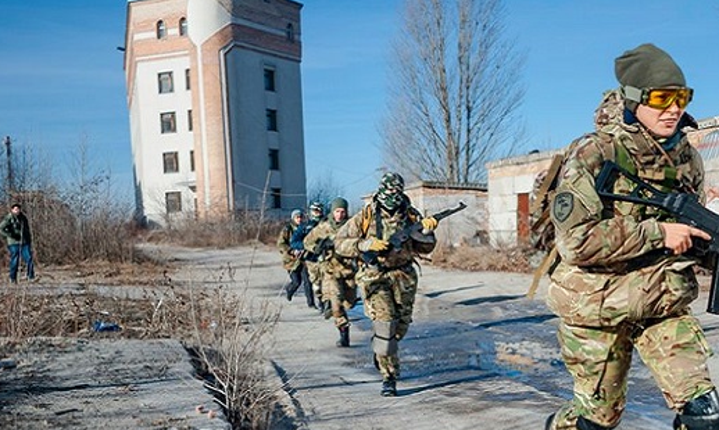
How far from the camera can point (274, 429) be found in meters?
4.72

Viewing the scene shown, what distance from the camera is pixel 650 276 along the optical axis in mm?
2637

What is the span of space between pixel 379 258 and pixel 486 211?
17202 millimetres

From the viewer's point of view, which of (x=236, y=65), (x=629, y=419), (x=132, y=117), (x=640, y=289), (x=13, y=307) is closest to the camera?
(x=640, y=289)

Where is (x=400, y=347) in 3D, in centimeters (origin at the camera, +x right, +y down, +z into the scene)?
(46, 149, 808)

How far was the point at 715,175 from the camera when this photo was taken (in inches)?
543

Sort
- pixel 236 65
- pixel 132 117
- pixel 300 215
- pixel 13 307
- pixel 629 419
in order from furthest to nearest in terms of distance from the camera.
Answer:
1. pixel 132 117
2. pixel 236 65
3. pixel 300 215
4. pixel 13 307
5. pixel 629 419

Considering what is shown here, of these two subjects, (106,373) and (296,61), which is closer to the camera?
(106,373)

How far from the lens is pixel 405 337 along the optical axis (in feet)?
28.7

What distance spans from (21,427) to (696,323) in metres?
3.71

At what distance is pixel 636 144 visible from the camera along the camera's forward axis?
111 inches

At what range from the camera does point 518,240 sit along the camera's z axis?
1947 centimetres

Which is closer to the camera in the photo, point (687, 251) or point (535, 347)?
point (687, 251)

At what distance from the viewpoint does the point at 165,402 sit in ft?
16.0

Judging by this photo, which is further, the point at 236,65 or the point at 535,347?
the point at 236,65

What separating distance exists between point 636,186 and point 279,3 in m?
47.3

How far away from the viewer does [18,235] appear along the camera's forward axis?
1525cm

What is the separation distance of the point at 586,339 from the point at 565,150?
775mm

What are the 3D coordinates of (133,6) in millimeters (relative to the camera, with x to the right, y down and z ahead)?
(-13851, -12877, 47355)

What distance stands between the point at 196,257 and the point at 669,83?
88.1 feet

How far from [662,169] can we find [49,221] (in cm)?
2065

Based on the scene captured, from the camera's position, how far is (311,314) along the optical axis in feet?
37.5

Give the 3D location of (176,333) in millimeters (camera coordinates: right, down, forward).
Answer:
(-1972, 1296, 8062)
